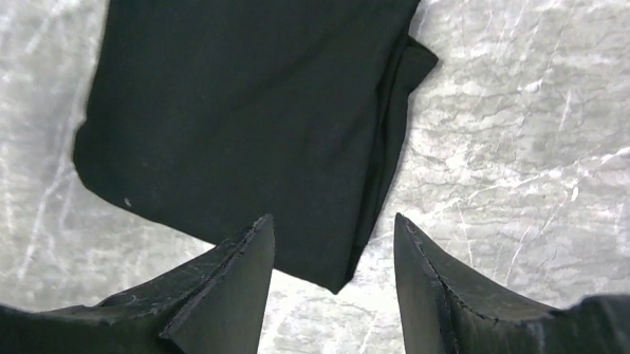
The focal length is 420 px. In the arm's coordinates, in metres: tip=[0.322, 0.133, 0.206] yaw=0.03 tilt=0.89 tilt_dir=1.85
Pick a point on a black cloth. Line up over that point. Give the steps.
Black cloth: at (252, 87)
Going straight down, the gripper lands at: (410, 191)
Offset right in the picture ≈ -0.129 m
Offset up in the picture ≈ 0.086 m
Picture right, in the arm's axes = (cos(yaw), sin(yaw)) = (cos(0.03), sin(0.03)) = (1.000, 0.030)
Picture up, in the arm's axes = (-sin(yaw), cos(yaw)) = (-0.030, 1.000)
Move = offset right × picture right + offset up × picture up = -0.129 × (1.000, 0.030) + 0.086 × (-0.030, 1.000) = (-0.132, 0.082) m
Goal = tip + move = (0.322, 0.133) + (-0.132, 0.082) = (0.190, 0.215) m
Length of the move = √((-0.132)² + 0.082²) = 0.155 m
Lined up already (within 0.02 m)? 0.155 ≥ 0.02, so no
